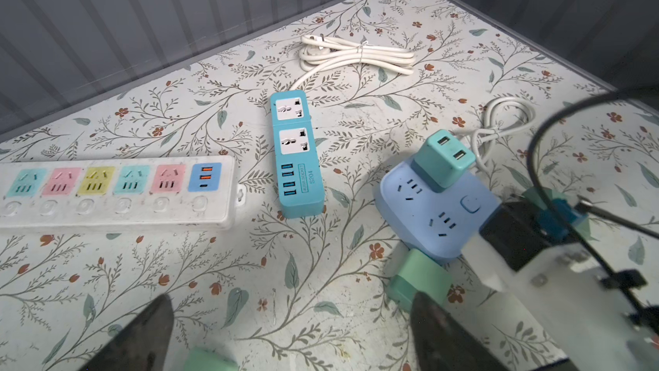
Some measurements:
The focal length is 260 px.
With image x growing to the right, if the target is the plug at (442, 161) and the gripper is at the blue power strip at (297, 161), is the error (target x minus gripper x) positive or negative?
(1) negative
(2) positive
Answer: (2) positive
If someone who confuses left with right were asked to point at the object on the left here, which would they point at, the plug at (442, 161) or the blue power strip at (297, 161)?
(1) the blue power strip
(2) the plug
Answer: (2) the plug
